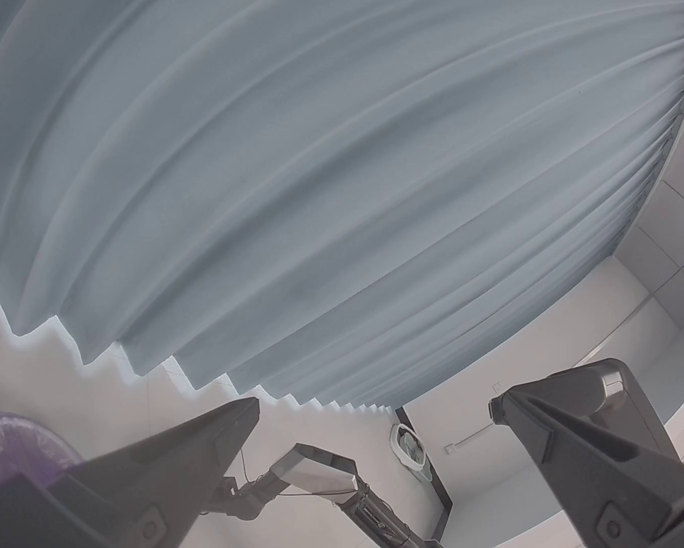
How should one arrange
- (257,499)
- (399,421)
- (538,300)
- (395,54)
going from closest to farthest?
(395,54)
(257,499)
(538,300)
(399,421)

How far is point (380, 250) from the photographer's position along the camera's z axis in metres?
0.62

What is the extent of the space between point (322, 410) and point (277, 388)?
1.471 feet

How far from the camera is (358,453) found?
135.3 centimetres

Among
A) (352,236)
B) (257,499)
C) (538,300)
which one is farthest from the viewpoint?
(538,300)

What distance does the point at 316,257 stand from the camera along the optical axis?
0.65 metres

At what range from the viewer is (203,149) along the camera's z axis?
0.36 metres

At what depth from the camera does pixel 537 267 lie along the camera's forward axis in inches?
43.98

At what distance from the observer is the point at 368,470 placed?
4.307ft

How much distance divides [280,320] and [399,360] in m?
0.85

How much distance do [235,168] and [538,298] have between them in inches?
76.72

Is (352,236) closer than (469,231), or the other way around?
(352,236)

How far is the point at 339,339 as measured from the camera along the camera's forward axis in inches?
33.54

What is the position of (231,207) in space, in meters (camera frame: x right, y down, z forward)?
(-0.167, -0.098, 0.377)

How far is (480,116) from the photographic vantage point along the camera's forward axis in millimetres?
411

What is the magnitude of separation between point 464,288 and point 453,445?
1768mm

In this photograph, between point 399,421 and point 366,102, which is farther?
point 399,421

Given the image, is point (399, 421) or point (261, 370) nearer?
point (261, 370)

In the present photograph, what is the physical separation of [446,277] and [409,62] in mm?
670

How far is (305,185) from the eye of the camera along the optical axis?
479mm

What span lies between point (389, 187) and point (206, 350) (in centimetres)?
65.3

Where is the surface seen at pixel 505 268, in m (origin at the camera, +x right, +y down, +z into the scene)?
(0.699, -0.022, 0.987)

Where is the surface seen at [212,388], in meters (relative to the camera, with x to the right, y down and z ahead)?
(-0.497, 0.429, 0.904)
